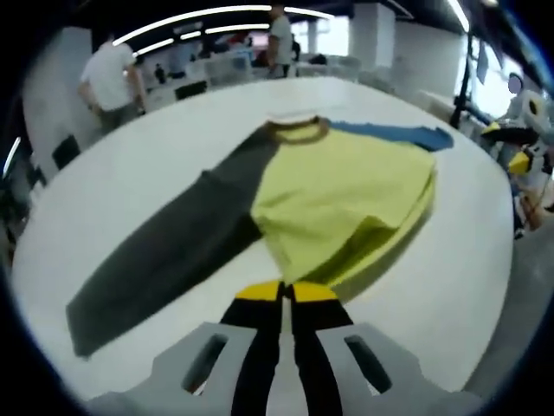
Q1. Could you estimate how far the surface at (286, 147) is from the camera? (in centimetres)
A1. 28.6

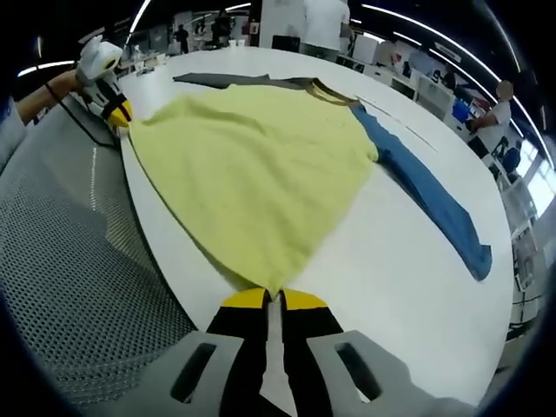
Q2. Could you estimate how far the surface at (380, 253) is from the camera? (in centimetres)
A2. 15.3

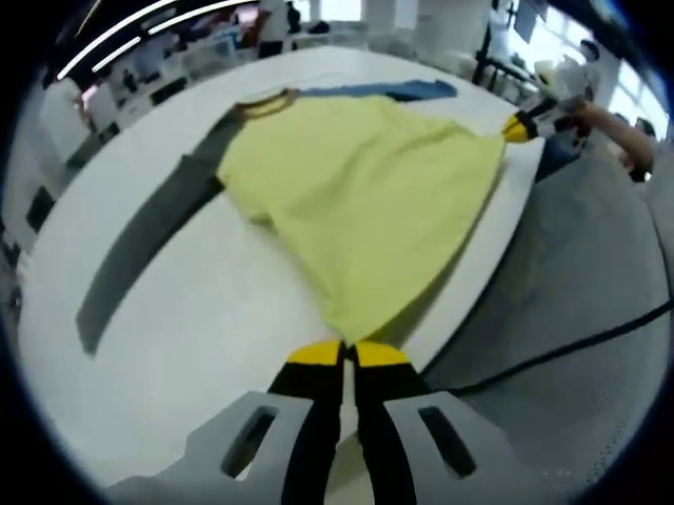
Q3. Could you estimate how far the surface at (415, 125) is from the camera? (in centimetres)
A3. 30.6

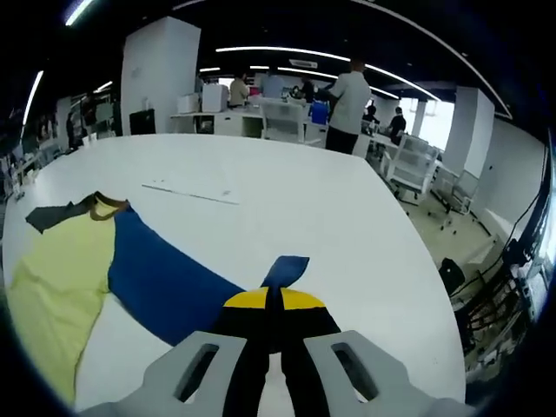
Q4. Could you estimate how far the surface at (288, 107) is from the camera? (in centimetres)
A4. 144.2

